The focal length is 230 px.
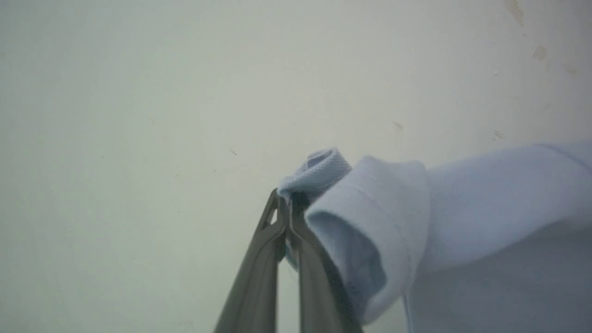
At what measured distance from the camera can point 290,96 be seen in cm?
30.3

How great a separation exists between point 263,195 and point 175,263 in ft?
0.526

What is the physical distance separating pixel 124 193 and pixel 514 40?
52.7 centimetres

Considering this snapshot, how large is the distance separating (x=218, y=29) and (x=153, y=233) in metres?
0.289

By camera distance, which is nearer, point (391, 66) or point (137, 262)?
point (391, 66)

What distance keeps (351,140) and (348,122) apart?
0.085 ft

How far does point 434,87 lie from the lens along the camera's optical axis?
276 millimetres

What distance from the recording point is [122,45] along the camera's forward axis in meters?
0.313

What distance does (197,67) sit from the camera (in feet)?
0.999

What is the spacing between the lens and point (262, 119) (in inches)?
11.92

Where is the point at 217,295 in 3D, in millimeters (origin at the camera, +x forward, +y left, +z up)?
(319, 108, -190)

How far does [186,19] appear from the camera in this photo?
1.007 ft

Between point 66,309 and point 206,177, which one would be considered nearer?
point 206,177

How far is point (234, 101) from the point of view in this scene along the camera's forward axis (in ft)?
0.983

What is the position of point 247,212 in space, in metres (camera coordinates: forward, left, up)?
(0.293, 0.060, -0.065)

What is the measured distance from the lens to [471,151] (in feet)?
0.877

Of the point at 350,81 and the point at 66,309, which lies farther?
the point at 66,309

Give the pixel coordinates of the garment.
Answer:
(463, 208)
